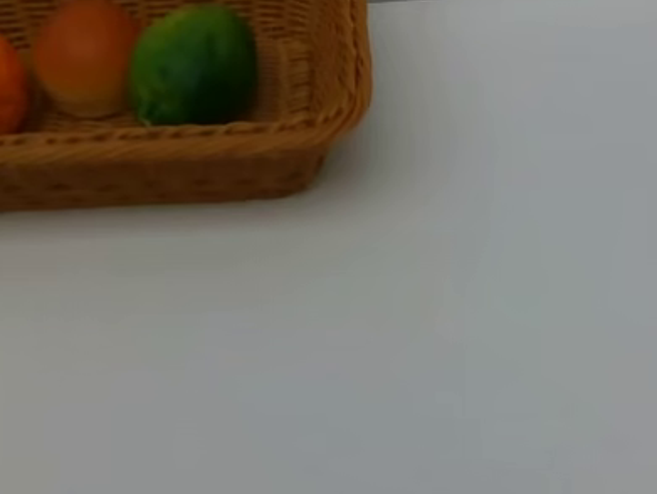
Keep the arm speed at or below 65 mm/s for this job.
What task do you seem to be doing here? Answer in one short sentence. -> I seem to be picking or placing fruit-like items at a basket, though no action is clearly under way.
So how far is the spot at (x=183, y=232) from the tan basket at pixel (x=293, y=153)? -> 80 mm
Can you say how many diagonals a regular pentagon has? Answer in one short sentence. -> A regular pentagon has five diagonals.
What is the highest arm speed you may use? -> 65 mm/s
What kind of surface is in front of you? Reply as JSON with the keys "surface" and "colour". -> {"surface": "plain flat tabletop", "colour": "white or light grey"}
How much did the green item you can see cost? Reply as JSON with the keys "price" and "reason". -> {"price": null, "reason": "I can't tell the price from a photo"}
